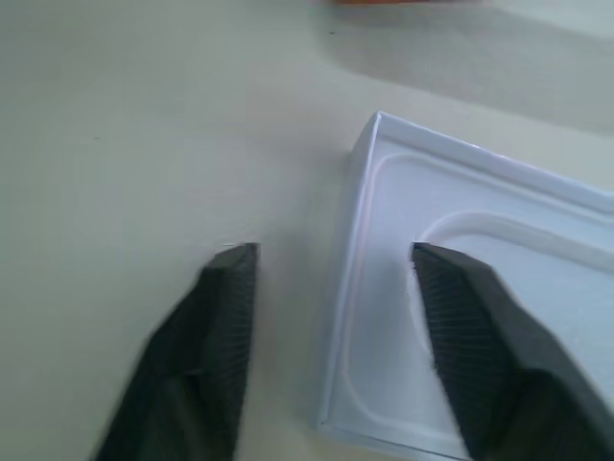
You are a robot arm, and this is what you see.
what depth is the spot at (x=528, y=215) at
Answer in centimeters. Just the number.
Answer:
12.7
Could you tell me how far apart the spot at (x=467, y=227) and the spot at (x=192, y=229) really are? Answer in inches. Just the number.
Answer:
3.4
